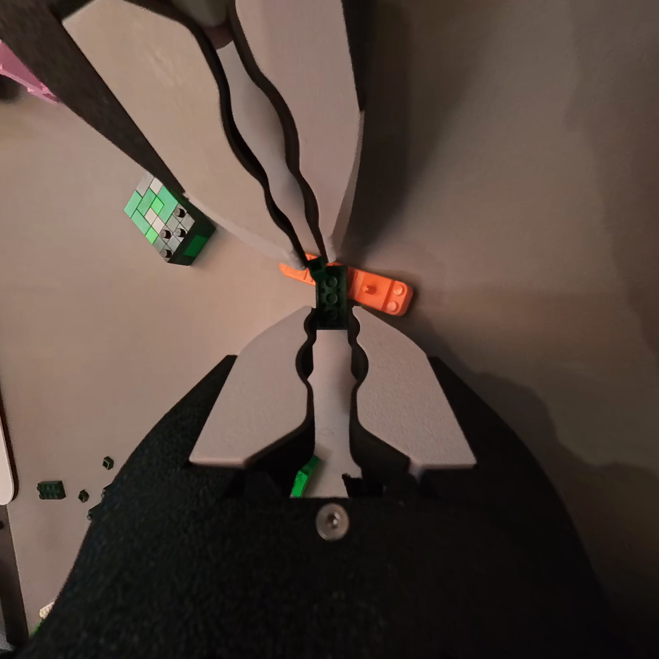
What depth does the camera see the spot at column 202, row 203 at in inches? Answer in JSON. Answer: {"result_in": 4}
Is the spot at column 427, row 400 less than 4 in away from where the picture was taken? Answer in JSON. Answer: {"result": true}
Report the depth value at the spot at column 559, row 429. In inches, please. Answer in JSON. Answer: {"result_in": 5}
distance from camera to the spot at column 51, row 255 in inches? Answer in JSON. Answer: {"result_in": 9}
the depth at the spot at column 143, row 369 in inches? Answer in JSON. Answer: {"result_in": 8}
